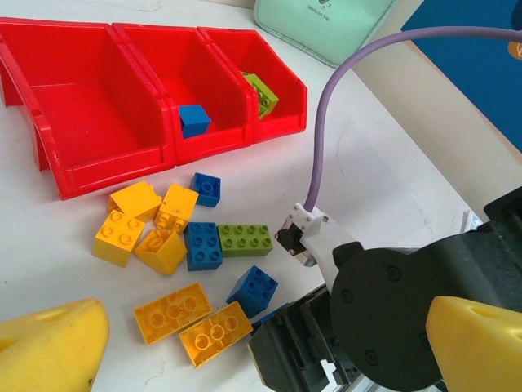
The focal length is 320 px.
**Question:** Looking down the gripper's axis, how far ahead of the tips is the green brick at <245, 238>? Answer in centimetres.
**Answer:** 23.4 cm

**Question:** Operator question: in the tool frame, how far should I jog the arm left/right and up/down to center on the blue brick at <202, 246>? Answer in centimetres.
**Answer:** Left 6.3 cm and down 11.7 cm

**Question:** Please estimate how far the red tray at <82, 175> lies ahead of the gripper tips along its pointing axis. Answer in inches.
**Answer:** 8.0 in

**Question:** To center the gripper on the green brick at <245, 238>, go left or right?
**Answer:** Left

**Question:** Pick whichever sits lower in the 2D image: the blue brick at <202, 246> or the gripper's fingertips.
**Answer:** The gripper's fingertips

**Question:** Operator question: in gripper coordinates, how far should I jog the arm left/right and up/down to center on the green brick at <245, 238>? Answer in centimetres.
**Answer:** Left 2.1 cm and down 12.7 cm

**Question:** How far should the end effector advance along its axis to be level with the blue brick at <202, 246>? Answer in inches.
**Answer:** 8.1 in

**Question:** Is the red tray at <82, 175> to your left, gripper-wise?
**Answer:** Yes

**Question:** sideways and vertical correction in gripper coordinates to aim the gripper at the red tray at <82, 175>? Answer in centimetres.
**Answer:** Left 16.8 cm and down 3.8 cm

